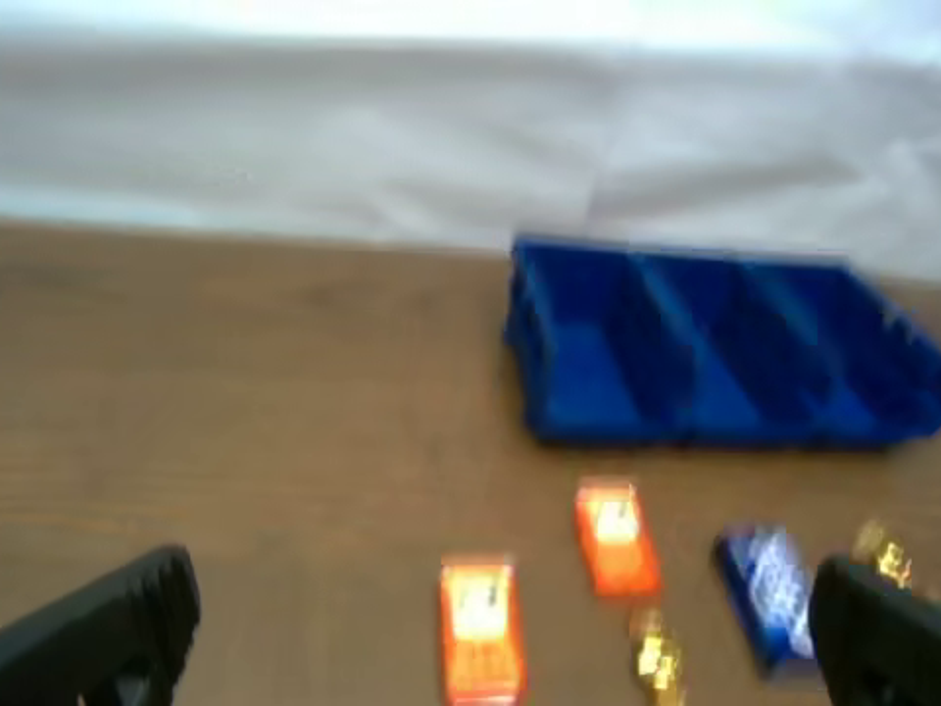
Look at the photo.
<question>Where's the blue box at (759,565) relative to the claw, left or right?
A: left
B: right</question>
<answer>B</answer>
<question>wrist camera vertical offset from the tool axis to the gold candy at (657,655)
A: up by 20.5 centimetres
B: down by 20.5 centimetres</question>
<answer>B</answer>
<question>How far forward must the end effector still travel before its fingertips draw even with the orange box at (614,536)?
A: 21.4 centimetres
B: 12.1 centimetres</question>
<answer>A</answer>
